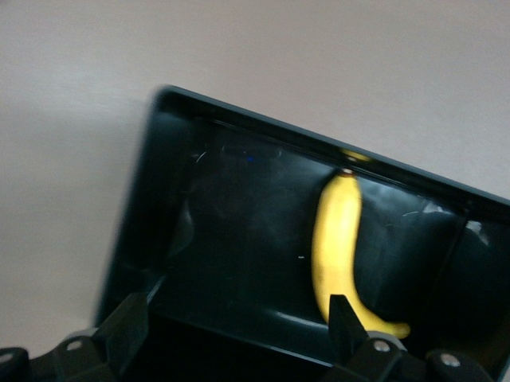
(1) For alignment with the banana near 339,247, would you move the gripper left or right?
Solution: right
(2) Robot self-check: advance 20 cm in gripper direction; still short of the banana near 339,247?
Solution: no
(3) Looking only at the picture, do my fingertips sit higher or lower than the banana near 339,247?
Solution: lower
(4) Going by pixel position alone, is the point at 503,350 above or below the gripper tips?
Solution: below
